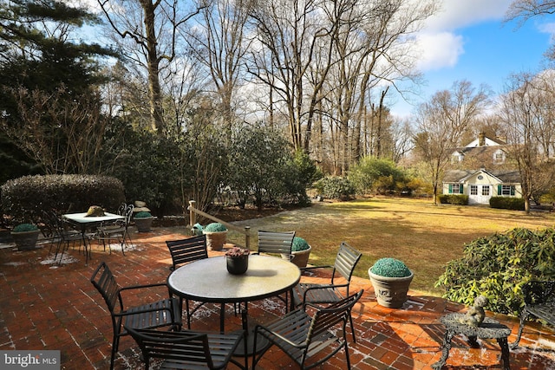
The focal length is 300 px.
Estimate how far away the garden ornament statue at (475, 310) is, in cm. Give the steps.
Edges: (485, 297), (460, 323)
Actual size ≈ 32.7 cm
Size in the image = √((485 − 460)² + (323 − 297)²) = 36 px
Distance from the camera = focal length × actual size / size in the image = 300 × 32.7 / 36 = 272.5 cm
